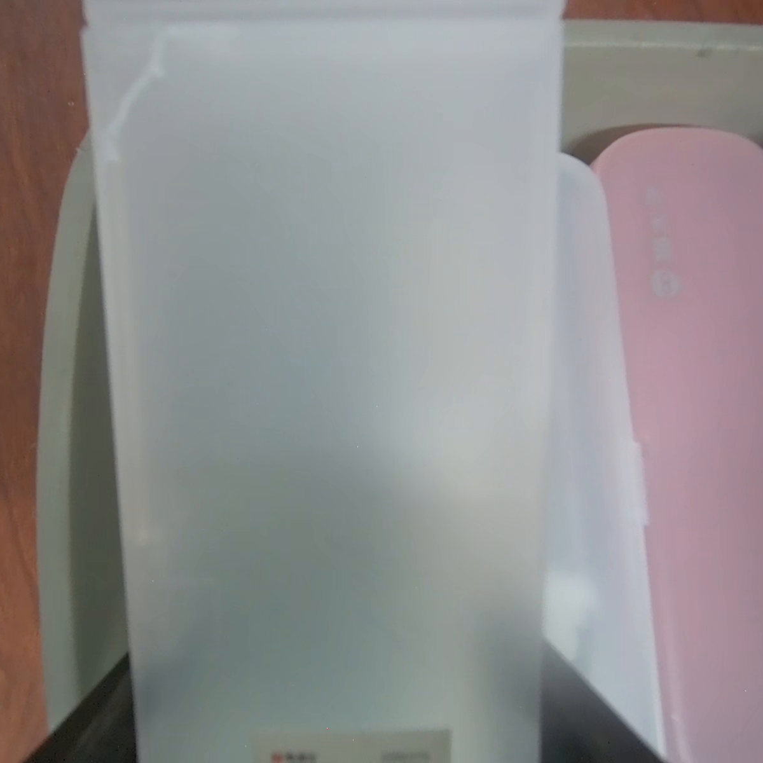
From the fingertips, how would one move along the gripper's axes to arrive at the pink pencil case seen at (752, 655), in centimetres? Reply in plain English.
Go 14.1 centimetres right, 5.5 centimetres down and 3.0 centimetres forward.
